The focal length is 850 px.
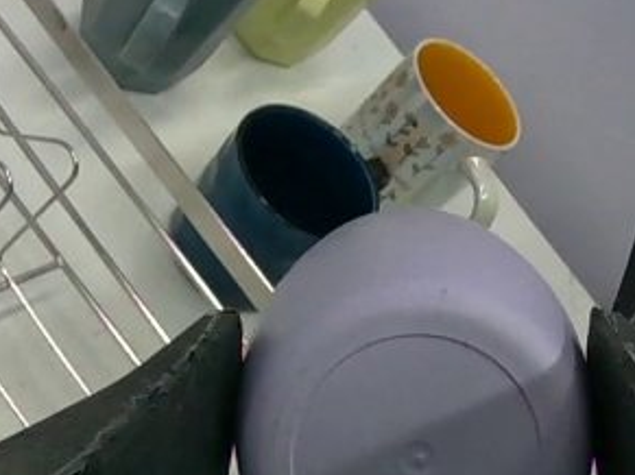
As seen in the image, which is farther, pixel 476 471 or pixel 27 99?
pixel 27 99

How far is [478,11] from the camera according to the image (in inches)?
29.73

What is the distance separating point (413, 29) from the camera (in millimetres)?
799

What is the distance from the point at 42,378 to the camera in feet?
1.35

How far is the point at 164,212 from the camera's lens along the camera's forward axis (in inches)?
19.80

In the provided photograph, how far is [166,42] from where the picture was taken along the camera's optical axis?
0.49 meters

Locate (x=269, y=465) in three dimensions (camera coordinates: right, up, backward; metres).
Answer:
(-0.007, -0.034, -0.129)

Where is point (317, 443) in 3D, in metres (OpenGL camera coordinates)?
(0.000, -0.030, -0.127)

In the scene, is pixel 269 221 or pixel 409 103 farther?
pixel 409 103

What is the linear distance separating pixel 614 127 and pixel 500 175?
121mm

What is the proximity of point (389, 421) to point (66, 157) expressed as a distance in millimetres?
394

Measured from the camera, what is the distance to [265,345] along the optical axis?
0.445 feet

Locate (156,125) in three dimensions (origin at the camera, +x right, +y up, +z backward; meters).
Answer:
(-0.095, 0.068, -0.537)

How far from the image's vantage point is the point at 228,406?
13.8cm

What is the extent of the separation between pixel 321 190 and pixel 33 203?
0.506ft

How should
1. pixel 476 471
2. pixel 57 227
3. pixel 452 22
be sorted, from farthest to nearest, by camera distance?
1. pixel 452 22
2. pixel 57 227
3. pixel 476 471

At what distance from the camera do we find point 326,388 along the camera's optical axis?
0.415 ft

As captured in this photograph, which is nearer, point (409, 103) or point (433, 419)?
point (433, 419)

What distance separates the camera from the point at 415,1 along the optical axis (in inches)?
31.05

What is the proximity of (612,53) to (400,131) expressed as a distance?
0.27m

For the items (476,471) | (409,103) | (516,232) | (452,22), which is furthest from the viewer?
(452,22)

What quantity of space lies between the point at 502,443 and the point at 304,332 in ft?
0.11

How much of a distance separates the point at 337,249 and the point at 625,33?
0.62m
